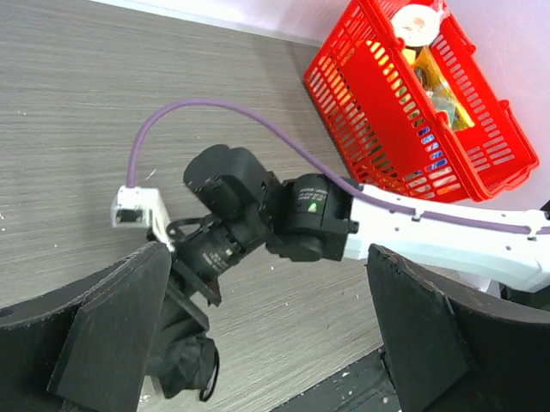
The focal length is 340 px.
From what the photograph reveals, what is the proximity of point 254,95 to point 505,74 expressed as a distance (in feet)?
1.795

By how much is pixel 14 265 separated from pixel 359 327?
0.522m

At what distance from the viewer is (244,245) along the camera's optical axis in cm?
35.3

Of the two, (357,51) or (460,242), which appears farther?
(357,51)

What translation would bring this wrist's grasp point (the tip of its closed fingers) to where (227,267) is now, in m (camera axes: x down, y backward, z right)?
(0.046, -0.215, -0.049)

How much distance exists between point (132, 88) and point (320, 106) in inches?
15.43

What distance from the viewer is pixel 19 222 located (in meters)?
0.395

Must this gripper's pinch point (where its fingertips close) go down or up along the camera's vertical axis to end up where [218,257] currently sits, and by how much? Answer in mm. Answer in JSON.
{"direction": "down", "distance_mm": 33}

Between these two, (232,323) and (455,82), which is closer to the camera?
(232,323)

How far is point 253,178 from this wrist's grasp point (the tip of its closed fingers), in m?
0.169

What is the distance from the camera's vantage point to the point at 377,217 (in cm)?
31.2

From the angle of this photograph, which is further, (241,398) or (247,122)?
(247,122)

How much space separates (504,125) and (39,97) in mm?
864

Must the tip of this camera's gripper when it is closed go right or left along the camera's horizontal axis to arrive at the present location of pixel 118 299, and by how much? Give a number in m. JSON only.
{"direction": "left", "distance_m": 0.042}

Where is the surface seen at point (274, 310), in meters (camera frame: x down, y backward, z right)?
(0.160, -0.527, -0.002)

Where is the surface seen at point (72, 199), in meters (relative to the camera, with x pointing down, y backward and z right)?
(-0.011, -0.435, -0.264)

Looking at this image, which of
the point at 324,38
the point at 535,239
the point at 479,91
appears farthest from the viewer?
the point at 324,38

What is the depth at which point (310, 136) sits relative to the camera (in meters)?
0.721

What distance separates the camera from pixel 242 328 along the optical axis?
491mm

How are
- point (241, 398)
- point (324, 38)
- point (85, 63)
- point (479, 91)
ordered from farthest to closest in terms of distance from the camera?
point (324, 38), point (479, 91), point (85, 63), point (241, 398)

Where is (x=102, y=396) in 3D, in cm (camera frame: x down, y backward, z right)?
(5.0, -8.9, -4.6)

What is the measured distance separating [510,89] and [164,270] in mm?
850

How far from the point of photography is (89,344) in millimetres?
83

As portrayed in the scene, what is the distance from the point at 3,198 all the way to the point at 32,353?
0.435m

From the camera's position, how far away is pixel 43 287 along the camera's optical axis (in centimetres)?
38.5

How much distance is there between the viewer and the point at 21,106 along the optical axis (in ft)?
1.453

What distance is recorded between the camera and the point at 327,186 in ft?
1.071
